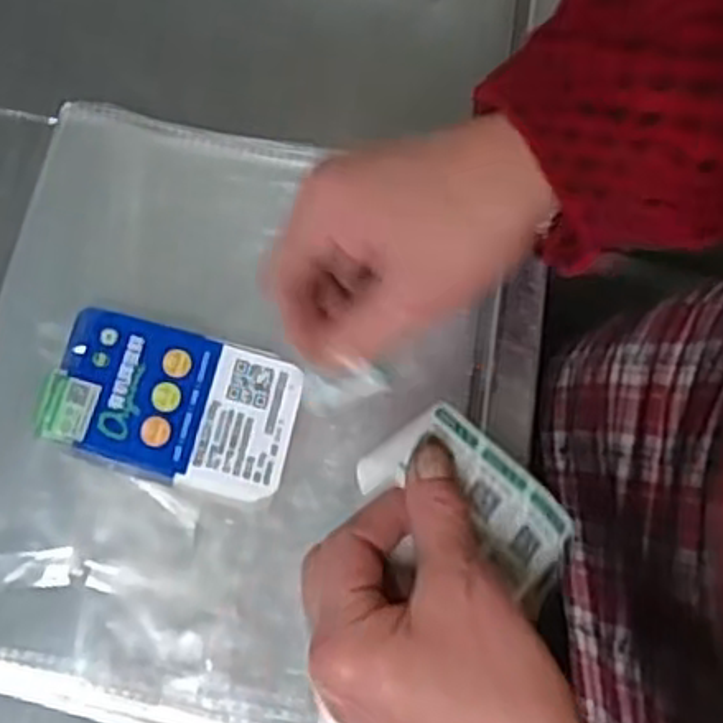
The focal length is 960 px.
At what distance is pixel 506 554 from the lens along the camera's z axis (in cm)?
39.0

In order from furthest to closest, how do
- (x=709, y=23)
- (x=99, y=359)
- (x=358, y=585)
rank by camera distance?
1. (x=99, y=359)
2. (x=358, y=585)
3. (x=709, y=23)

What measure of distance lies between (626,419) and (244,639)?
0.994 feet

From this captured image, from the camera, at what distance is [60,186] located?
0.45 metres

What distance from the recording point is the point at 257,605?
0.43 meters

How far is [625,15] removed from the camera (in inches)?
12.41

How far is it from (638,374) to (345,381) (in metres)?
0.31

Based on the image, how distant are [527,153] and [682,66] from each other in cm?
5.5

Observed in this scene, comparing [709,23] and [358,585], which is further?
[358,585]

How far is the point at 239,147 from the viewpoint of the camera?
479 millimetres

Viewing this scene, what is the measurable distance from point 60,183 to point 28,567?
17.2cm

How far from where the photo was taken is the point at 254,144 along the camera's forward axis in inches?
18.95

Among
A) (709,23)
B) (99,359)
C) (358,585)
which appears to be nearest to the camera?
(709,23)

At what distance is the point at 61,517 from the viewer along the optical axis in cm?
42.1

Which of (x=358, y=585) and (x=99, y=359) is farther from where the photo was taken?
(x=99, y=359)

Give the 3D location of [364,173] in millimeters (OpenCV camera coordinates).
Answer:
(1, -67, 336)

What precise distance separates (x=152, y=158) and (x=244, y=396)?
0.13 m

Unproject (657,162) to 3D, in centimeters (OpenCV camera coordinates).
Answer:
(9.4, -6.5, 31.3)

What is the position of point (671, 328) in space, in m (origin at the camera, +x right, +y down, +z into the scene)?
(0.183, -0.025, 0.612)

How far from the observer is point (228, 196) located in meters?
0.47

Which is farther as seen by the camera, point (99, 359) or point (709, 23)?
point (99, 359)

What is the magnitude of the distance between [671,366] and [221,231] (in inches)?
11.34

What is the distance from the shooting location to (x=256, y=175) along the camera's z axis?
1.557 ft
